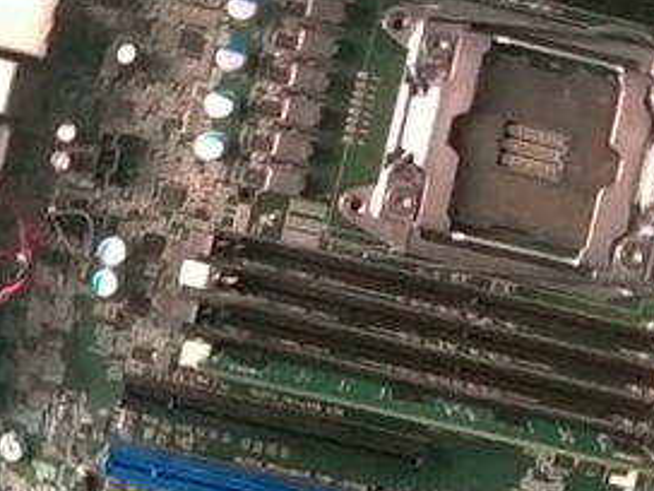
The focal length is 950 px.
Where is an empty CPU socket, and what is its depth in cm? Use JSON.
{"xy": [532, 143], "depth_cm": 28.1}
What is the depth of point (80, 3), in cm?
28.0
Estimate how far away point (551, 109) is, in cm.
28.0
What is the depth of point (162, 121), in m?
0.281
